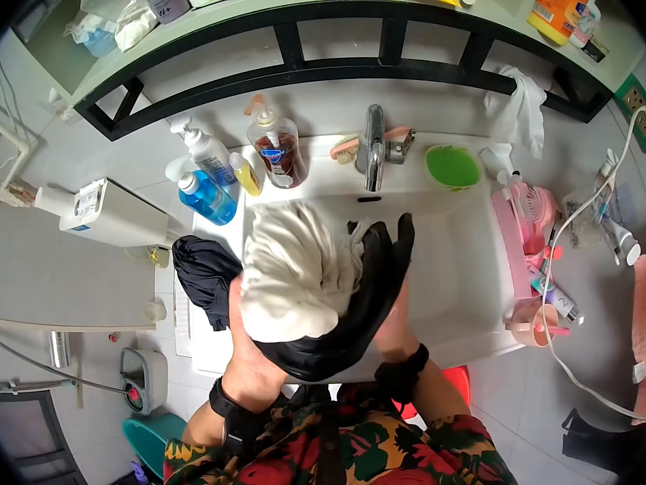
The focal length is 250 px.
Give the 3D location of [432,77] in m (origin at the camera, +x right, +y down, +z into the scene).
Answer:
(0.122, -0.183, 0.211)

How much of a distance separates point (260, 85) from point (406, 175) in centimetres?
35.9

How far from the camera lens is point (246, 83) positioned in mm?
219

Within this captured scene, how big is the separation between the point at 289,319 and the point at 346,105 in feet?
1.39

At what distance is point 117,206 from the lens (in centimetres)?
57.3

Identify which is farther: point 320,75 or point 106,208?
point 106,208

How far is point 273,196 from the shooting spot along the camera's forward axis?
506 mm

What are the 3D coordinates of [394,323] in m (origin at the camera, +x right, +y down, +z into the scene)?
(0.103, 0.118, 0.338)

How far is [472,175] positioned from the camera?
0.47 metres

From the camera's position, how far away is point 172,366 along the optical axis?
4.052 feet

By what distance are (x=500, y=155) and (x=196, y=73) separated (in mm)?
704

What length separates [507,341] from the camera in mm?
407

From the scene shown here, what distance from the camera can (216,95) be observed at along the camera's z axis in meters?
0.22

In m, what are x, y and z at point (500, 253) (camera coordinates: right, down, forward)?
(0.386, 0.025, 0.437)

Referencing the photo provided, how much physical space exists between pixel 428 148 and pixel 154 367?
1879 mm

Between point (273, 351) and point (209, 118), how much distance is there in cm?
43.5

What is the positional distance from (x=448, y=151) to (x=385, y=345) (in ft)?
1.40

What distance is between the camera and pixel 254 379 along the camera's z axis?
0.20m

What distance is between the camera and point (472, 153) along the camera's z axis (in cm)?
47.5
